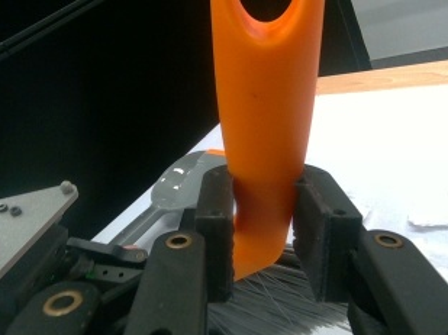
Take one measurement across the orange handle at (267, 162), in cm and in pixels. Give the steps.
Real size ≈ 7.5 cm
Endpoints: (267, 22), (267, 266)
Size in pixels = 266 - 22 = 244 px
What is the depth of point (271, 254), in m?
0.10
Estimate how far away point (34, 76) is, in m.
0.76
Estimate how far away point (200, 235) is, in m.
0.07
